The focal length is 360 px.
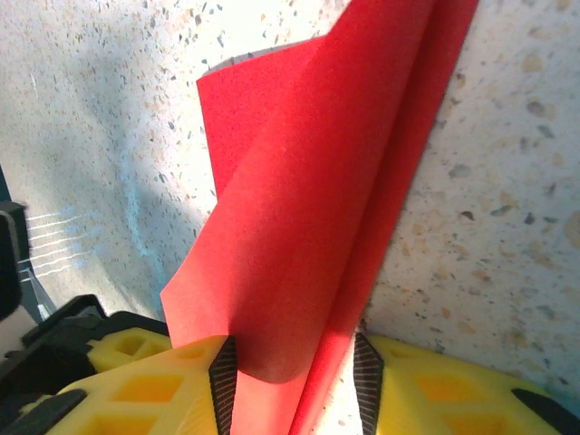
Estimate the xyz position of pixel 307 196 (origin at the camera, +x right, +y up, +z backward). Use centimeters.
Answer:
(0.3, 0.5, -7.5)

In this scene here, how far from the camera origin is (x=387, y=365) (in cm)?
7.1

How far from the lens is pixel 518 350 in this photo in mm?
65

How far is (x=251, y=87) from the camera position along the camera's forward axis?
0.094m

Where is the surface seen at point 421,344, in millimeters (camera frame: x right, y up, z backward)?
(30, -28, -80)

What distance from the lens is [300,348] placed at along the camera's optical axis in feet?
0.310

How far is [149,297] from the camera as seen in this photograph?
20.4 cm

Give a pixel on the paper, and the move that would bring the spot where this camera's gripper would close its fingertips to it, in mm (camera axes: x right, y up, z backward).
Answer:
[318, 181], offset (4, 43, 20)

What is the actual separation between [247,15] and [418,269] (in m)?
0.075

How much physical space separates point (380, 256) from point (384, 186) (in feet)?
0.055

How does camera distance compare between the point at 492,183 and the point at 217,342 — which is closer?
the point at 492,183

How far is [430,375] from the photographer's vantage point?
6.9 centimetres

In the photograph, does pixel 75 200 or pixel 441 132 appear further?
pixel 75 200

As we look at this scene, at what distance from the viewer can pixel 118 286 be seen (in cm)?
24.5

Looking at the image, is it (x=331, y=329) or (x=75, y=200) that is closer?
(x=331, y=329)

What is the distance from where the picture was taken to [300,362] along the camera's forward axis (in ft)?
0.319

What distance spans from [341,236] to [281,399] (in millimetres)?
59
